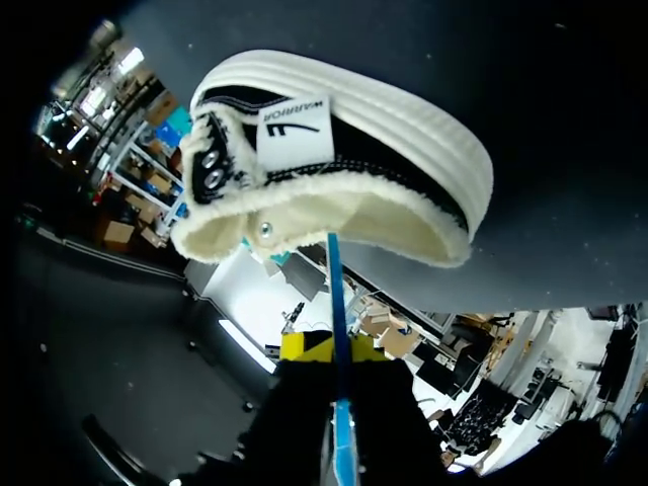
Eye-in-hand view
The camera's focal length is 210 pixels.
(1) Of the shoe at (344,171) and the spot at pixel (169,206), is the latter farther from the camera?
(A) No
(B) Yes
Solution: B
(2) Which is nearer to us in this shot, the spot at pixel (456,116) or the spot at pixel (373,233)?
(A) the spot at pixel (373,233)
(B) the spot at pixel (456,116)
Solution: B
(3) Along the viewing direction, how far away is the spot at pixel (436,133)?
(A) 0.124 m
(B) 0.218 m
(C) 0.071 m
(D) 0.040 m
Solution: C
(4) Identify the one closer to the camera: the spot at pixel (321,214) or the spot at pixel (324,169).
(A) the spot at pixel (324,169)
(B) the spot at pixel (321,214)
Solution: A
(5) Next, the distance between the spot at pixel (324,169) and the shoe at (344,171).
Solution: 0.009 m
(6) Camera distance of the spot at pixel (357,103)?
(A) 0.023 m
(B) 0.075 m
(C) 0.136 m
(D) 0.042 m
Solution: B
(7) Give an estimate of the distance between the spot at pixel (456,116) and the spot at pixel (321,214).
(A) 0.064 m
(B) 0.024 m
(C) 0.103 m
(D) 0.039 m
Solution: C
